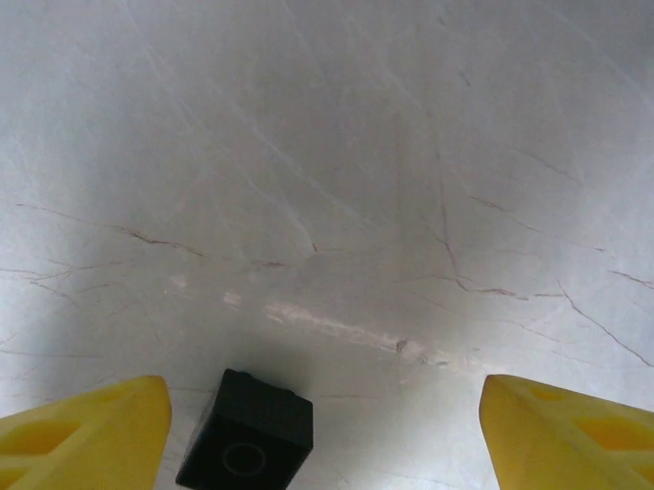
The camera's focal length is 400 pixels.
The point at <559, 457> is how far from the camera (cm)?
6.5
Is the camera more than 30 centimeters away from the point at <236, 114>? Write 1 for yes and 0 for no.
0
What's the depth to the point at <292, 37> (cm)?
10.2
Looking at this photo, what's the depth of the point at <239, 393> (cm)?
12.1
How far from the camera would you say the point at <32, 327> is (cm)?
12.8
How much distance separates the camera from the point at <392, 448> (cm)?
14.8
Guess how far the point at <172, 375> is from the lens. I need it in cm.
13.5
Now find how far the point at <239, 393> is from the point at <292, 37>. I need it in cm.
10.1
